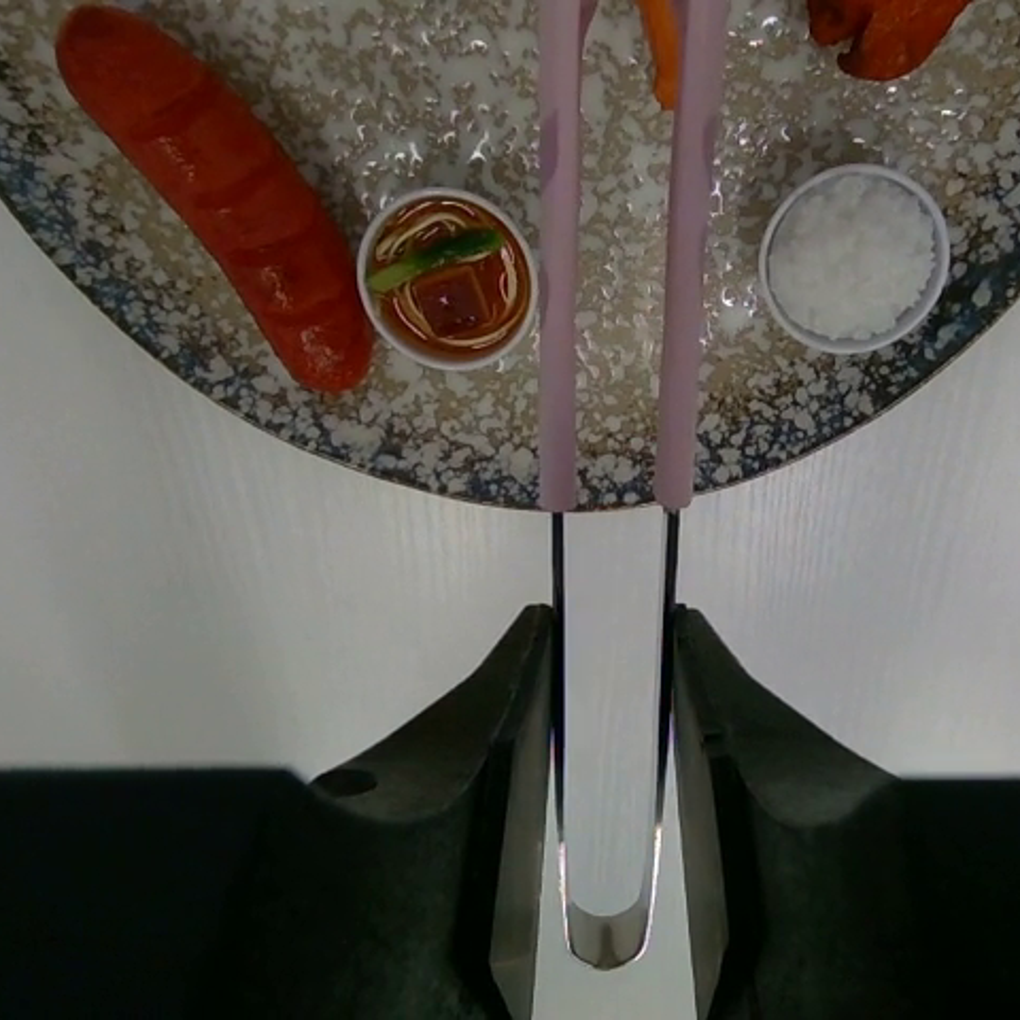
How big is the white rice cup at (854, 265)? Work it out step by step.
Physical size: about 4.2 cm
Endpoints: (854, 164), (854, 353)
Size in pixels = 353 - 164 = 189 px
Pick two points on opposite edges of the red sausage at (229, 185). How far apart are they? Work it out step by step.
Physical size: about 2.7 cm
Endpoints: (186, 220), (279, 146)
Size in pixels = sqrt((279 - 186)^2 + (220 - 146)^2) = 119 px
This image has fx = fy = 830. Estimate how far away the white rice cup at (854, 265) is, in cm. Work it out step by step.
Distance from the camera = focal length * physical size / size in pixels = 830 * 4.2 / 189 = 18.4 cm
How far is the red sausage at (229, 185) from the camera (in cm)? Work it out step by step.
Distance from the camera = focal length * physical size / size in pixels = 830 * 2.7 / 119 = 18.8 cm
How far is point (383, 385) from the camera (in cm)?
22.7
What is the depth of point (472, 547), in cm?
26.4
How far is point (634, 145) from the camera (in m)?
0.199
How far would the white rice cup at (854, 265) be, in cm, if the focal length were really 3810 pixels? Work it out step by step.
Distance from the camera = focal length * physical size / size in pixels = 3810 * 4.2 / 189 = 84.7 cm
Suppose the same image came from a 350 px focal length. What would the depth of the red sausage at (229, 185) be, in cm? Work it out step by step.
Distance from the camera = focal length * physical size / size in pixels = 350 * 2.7 / 119 = 7.9 cm
